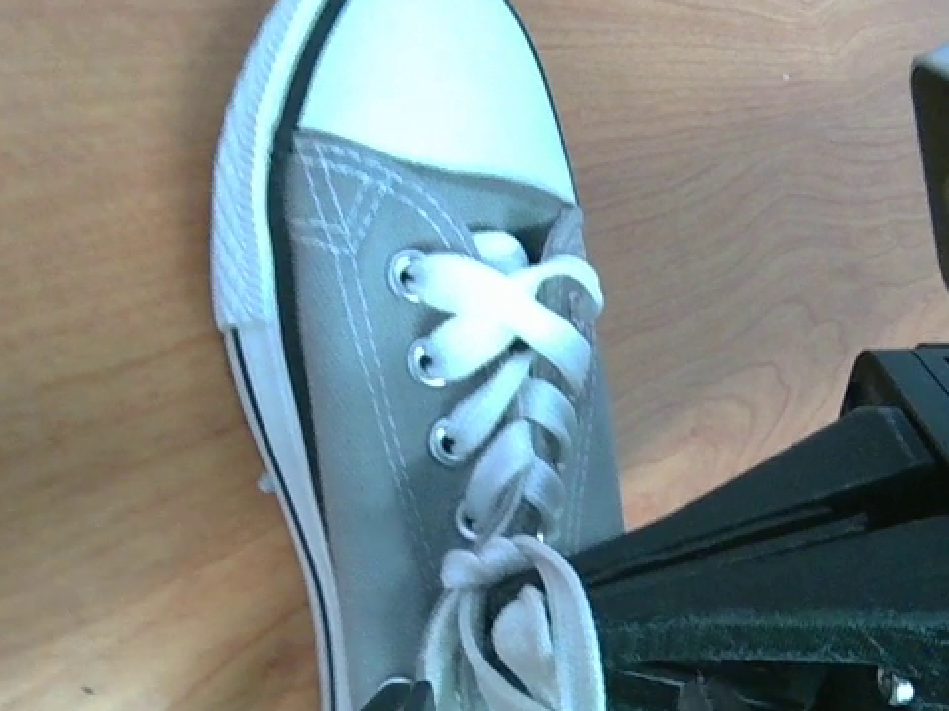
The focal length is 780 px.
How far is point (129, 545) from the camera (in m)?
0.144
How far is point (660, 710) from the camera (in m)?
0.133
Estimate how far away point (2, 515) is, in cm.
13.1
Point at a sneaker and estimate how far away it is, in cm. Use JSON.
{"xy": [409, 300], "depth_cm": 13.9}
